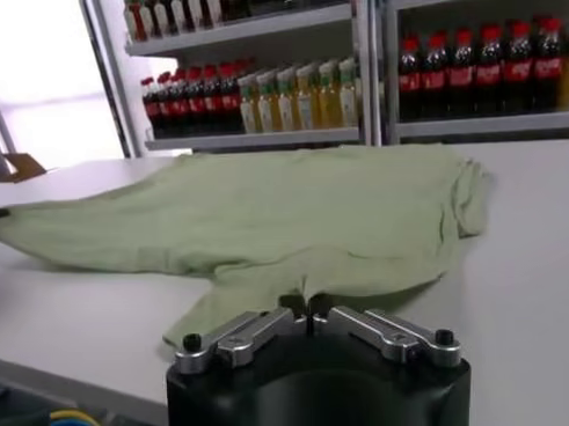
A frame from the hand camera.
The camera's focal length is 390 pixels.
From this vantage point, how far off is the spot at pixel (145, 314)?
0.330 m

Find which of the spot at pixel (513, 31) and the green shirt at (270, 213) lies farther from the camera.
the spot at pixel (513, 31)

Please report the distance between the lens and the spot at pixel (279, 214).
0.467 m

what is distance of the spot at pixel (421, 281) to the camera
0.302 m

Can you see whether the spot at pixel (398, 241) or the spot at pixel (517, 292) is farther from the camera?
the spot at pixel (398, 241)

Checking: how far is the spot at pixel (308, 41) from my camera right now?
1.508 m

